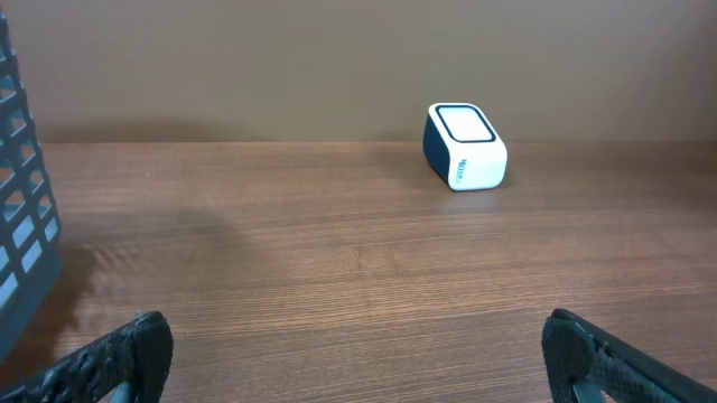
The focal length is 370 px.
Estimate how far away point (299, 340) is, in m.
0.281
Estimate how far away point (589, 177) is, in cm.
57.3
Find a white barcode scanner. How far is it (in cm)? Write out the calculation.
Location: (464, 147)
Edges: (424, 147), (504, 147)
Size in pixels = 504 - 424 = 80 px
Physical size ≈ 11.3 cm
Depth = focal length × physical size / size in pixels = 370 × 11.3 / 80 = 52.3 cm
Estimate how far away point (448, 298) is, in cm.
33.1
